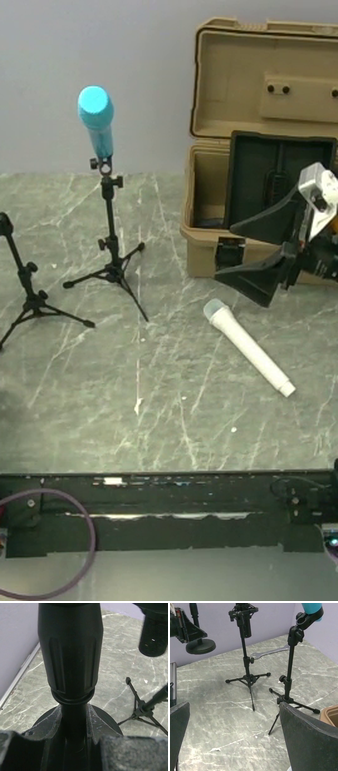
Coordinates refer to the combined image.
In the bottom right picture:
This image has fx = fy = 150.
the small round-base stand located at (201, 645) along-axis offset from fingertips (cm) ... 38
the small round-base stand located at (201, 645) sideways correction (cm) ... 13 left
